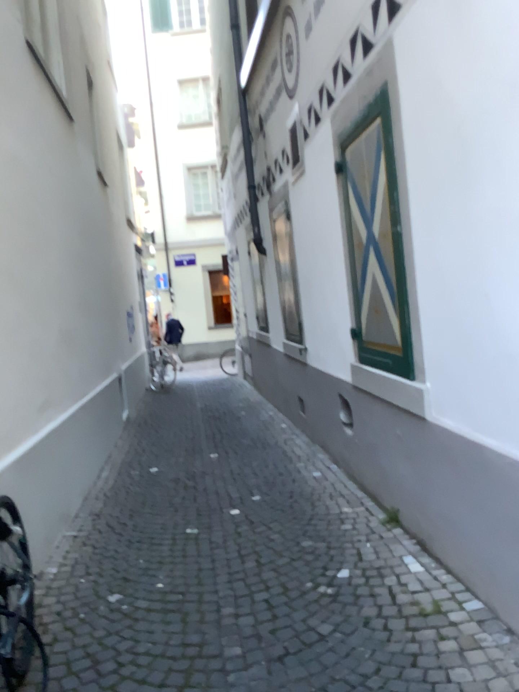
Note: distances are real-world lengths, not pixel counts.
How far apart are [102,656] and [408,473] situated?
177cm

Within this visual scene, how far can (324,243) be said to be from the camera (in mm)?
4457

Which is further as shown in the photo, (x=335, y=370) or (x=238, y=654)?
(x=335, y=370)

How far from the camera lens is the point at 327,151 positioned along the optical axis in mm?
3992

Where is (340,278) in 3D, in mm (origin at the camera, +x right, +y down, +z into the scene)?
(581, -424, 4055)

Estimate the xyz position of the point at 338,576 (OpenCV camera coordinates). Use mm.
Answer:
(395, 1178, 2848)

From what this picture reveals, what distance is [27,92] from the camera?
398 cm

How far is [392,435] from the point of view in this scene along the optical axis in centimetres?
340

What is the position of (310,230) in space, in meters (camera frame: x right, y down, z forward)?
(0.44, -0.91, 4.78)

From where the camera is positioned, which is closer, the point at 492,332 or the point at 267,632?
the point at 492,332

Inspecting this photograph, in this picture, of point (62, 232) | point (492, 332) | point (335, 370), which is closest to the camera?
point (492, 332)

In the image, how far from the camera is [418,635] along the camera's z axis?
2270 millimetres

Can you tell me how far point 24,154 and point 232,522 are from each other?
2753 millimetres

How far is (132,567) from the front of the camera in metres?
3.18

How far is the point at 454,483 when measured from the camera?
2.58 m

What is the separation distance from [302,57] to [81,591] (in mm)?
3972

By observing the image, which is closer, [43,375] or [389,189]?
[389,189]

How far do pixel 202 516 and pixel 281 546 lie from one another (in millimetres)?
798

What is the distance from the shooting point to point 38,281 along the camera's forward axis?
3828 millimetres

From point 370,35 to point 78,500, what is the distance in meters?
3.55

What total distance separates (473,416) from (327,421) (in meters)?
2.59

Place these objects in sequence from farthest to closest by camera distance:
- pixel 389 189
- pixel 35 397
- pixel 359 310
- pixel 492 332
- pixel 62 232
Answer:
pixel 62 232
pixel 359 310
pixel 35 397
pixel 389 189
pixel 492 332

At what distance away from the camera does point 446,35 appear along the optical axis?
2.17 metres
